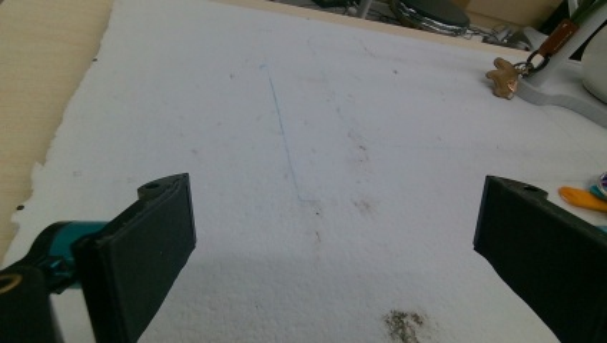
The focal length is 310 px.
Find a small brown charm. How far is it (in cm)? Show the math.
Location: (504, 76)
Edge pixels: (491, 72), (515, 86)
Span in pixels = sqrt((515 - 491)**2 + (86 - 72)**2) = 28 px
True span ~ 3.4 cm
Depth = focal length * true span / span in pixels = 310 * 3.4 / 28 = 37.6 cm
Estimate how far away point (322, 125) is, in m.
0.247
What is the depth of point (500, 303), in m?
0.183
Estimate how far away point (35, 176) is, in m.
0.164
